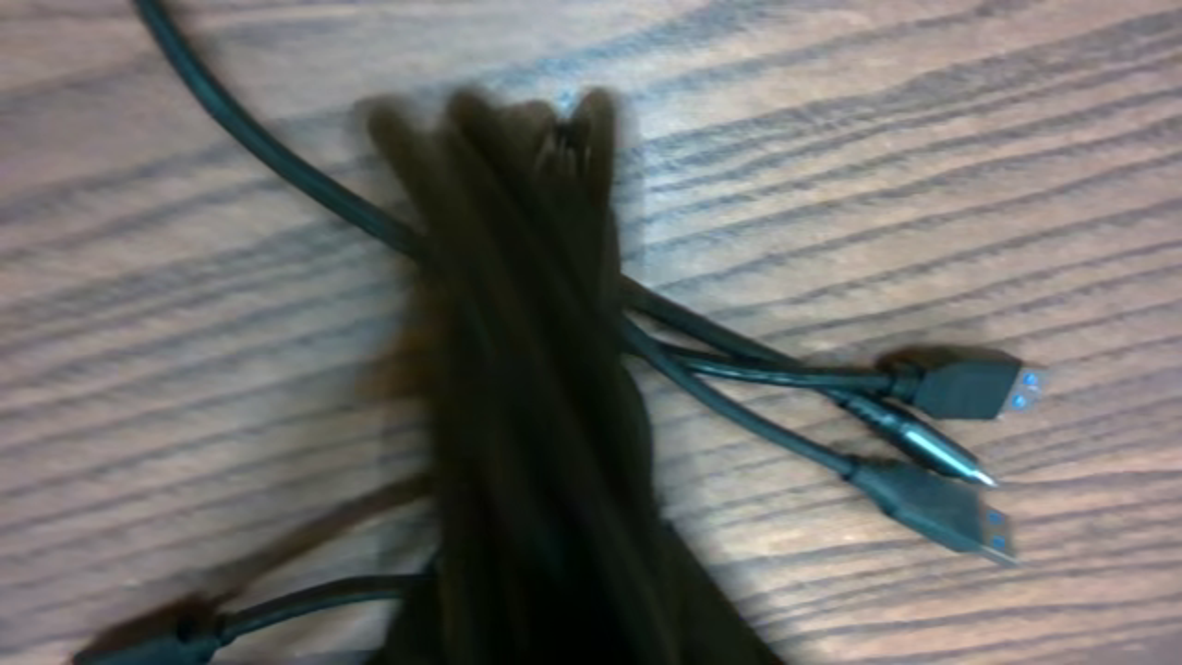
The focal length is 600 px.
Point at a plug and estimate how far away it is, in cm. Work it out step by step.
Pixel: (933, 505)
Edges: (923, 536), (950, 481)
Apparent size = sqrt((950 - 923)^2 + (536 - 481)^2) = 61 px
Actual size ≈ 1.6 cm
Distance = focal length * actual size / apparent size = 600 * 1.6 / 61 = 15.7 cm
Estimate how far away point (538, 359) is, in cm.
10.6
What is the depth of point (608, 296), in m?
0.118
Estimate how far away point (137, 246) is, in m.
0.117
